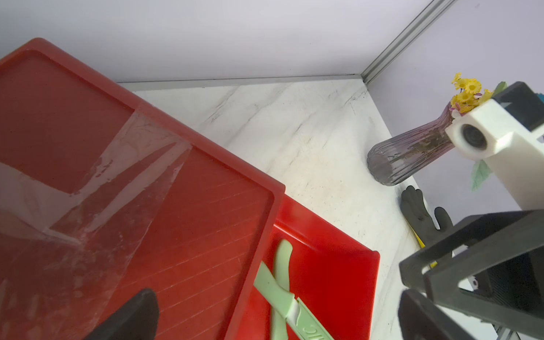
- Which of the spot at pixel column 436, row 40 and the spot at pixel column 467, row 103 is the camera farther from?
= spot at pixel column 436, row 40
- Which of the spot at pixel column 329, row 33 and the spot at pixel column 338, row 85 is the camera farther from?
= spot at pixel column 338, row 85
- Which of the spot at pixel column 449, row 212 and the spot at pixel column 41, row 297 is the camera farther from?
= spot at pixel column 449, row 212
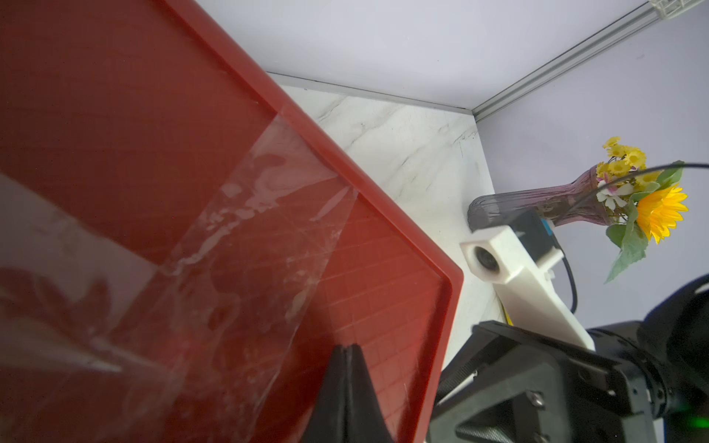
- Which of the spot at pixel column 525, row 91 and the spot at pixel column 430, row 158 is the camera farther from?
= spot at pixel column 525, row 91
- Which of the spot at pixel column 84, row 244 and the spot at pixel column 570, row 392 is the camera farther from?
= spot at pixel column 570, row 392
- Which of the spot at pixel column 392, row 52 and the spot at pixel column 639, row 112 is the camera farther from?
= spot at pixel column 639, row 112
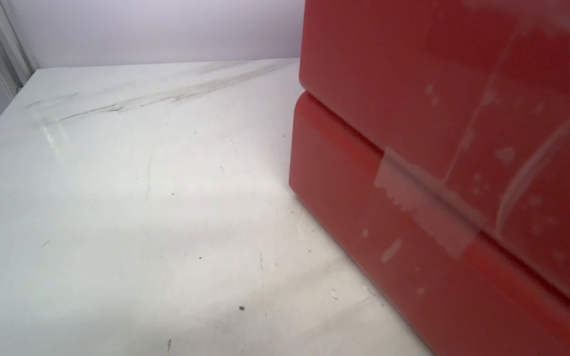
- Which of the spot at pixel column 41, row 333 and the spot at pixel column 398, row 25 is the camera farther from?
= spot at pixel column 41, row 333
- Which of the spot at pixel column 74, row 294 and the spot at pixel column 293, row 201 is the camera farther from?
= spot at pixel column 293, row 201
- Which of the spot at pixel column 34, row 24 and the spot at pixel column 484, row 326 is the camera farther from?
= spot at pixel column 34, row 24
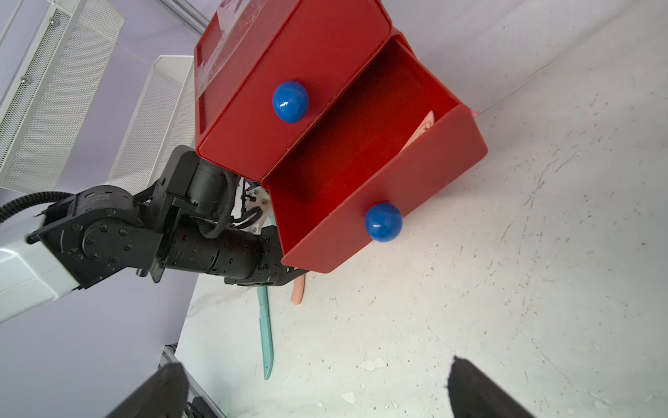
- Which of the spot at pixel column 86, row 277 and the spot at pixel column 150, row 199 is the camera farther from?
= spot at pixel column 150, row 199
- Which of the spot at pixel column 623, row 205 and the spot at pixel column 477, row 376 is the camera farther from?
= spot at pixel column 623, row 205
- Which of the spot at pixel column 316, row 44 and the spot at pixel column 58, row 146 is the camera farther from?
= spot at pixel column 58, row 146
